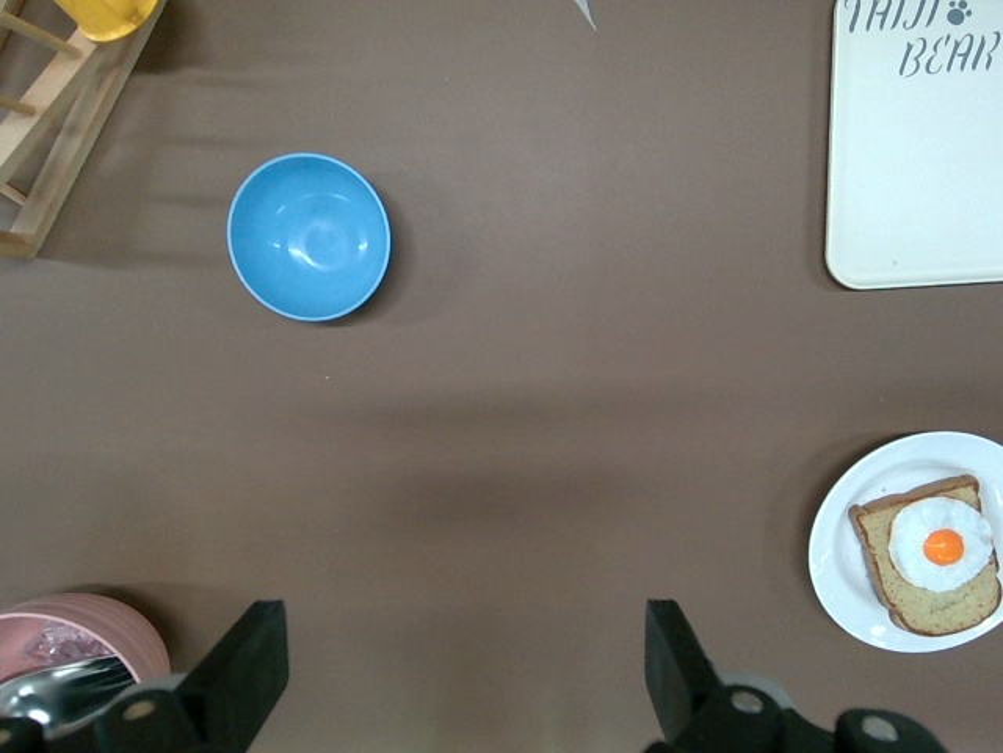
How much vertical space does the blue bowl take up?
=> 31mm
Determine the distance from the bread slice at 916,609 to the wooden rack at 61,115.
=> 905mm
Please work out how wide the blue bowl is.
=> 138mm
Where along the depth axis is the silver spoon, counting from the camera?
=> 596mm
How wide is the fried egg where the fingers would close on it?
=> 89mm
